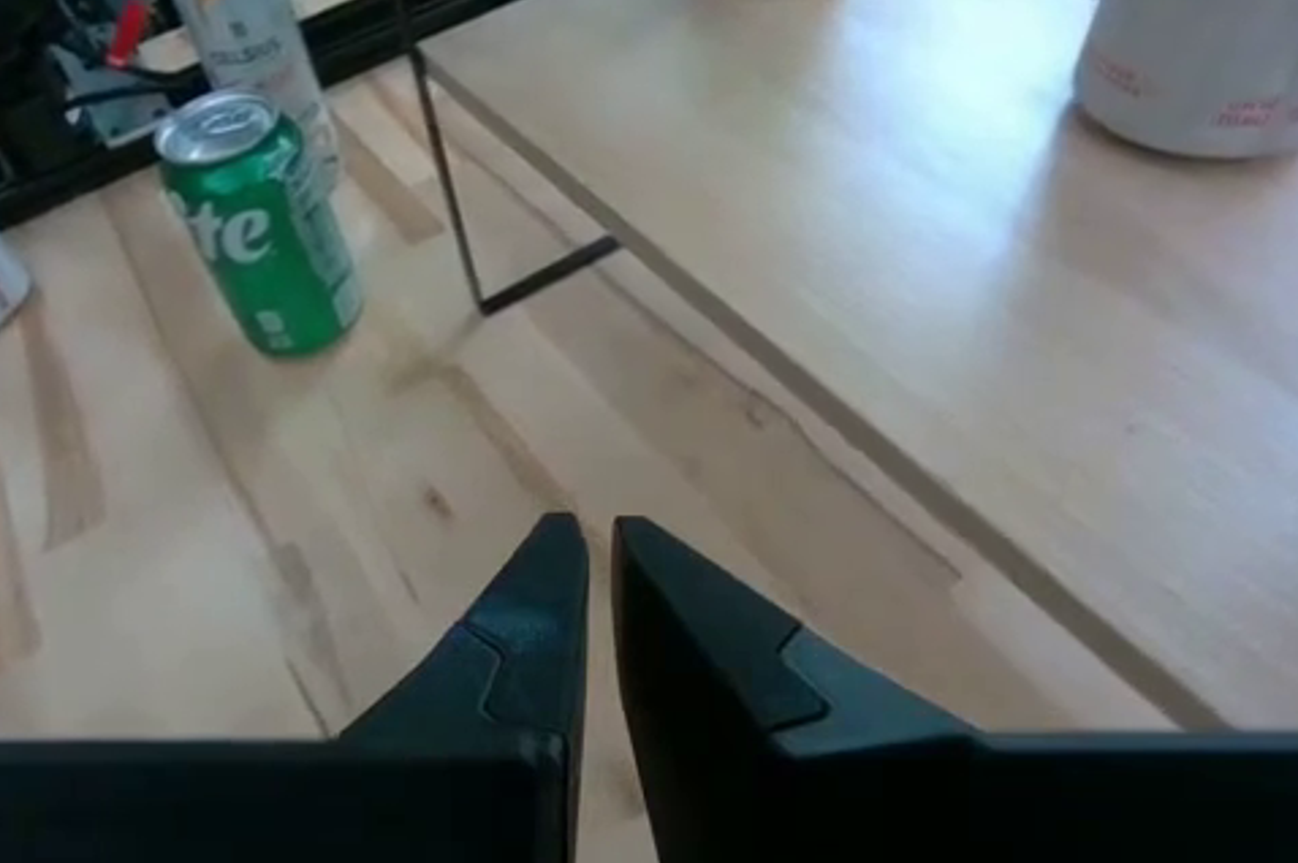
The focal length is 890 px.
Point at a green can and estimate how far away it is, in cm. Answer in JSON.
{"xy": [248, 199], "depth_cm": 37.5}
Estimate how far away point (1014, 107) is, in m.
0.27
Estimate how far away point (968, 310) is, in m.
0.22
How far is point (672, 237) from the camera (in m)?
0.26
